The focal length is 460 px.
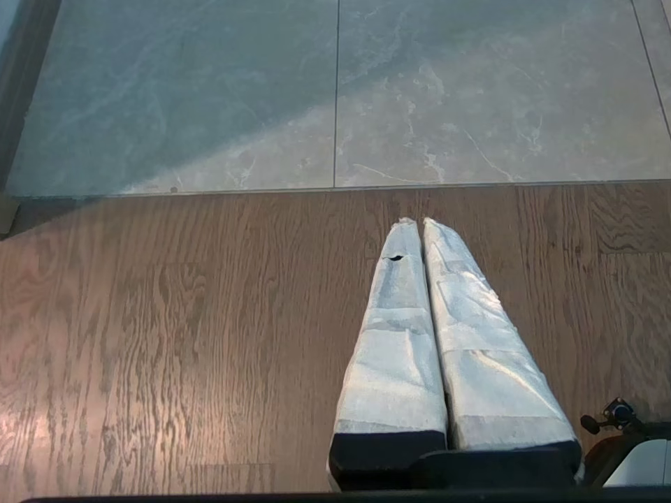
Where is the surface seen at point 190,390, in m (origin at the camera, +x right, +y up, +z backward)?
(-0.216, -0.209, -0.700)

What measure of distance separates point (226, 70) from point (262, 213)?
0.330 meters

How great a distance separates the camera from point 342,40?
0.927 meters

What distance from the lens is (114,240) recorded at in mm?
805

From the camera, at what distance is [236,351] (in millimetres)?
713

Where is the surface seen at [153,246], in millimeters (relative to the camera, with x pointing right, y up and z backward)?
(-304, 7, -794)

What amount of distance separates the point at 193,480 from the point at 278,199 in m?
0.451

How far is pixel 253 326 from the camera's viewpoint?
2.380ft

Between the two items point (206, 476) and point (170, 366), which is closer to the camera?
point (206, 476)

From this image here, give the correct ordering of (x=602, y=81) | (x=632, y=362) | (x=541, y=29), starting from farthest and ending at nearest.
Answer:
(x=541, y=29) → (x=602, y=81) → (x=632, y=362)

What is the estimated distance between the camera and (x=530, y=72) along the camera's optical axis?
0.850 meters

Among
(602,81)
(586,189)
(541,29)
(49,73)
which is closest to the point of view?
(586,189)

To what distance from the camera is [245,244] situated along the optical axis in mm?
779

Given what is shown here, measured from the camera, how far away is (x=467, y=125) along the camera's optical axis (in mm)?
821

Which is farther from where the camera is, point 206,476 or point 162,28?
point 162,28

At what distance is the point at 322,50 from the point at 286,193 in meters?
0.329

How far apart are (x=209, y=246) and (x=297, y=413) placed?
311 millimetres

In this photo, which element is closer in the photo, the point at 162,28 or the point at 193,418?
the point at 193,418

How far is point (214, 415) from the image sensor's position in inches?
26.88

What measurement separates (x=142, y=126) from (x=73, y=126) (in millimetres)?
131

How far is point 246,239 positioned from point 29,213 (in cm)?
38.9

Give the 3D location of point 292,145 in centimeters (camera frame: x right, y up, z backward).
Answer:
(-7.8, 19.2, -84.4)

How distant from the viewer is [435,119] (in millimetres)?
833
